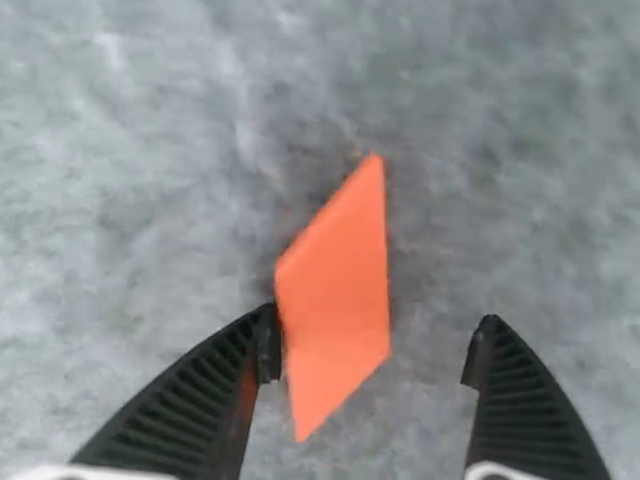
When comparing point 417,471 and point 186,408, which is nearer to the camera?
point 186,408

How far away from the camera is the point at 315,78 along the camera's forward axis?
4.22 inches

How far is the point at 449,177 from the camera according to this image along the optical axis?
114 mm

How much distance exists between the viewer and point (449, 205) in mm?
116

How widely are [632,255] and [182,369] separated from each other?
108 mm

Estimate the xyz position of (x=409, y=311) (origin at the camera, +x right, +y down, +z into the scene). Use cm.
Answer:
(2.3, 1.8, 12.4)

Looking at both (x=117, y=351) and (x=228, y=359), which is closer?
(x=228, y=359)

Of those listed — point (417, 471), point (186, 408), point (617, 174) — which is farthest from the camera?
point (417, 471)

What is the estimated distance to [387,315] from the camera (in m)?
0.12

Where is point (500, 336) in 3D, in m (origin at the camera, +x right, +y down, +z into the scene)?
(0.041, 0.022, 0.110)

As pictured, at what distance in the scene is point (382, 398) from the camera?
132 mm

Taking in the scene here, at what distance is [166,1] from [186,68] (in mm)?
13

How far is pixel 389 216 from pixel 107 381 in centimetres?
8.6

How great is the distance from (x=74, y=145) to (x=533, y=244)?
110mm

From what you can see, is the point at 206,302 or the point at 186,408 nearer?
the point at 186,408

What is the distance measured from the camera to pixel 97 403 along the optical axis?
0.434 feet

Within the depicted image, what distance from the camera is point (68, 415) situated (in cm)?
13.4

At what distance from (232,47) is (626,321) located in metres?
0.12

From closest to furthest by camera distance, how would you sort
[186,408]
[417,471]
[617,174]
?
[186,408] < [617,174] < [417,471]

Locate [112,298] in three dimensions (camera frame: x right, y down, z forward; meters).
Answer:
(-0.052, 0.015, 0.123)

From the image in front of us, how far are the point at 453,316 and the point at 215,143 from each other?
0.07m

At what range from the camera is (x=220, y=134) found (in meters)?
0.11

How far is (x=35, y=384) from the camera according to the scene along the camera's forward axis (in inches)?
5.16
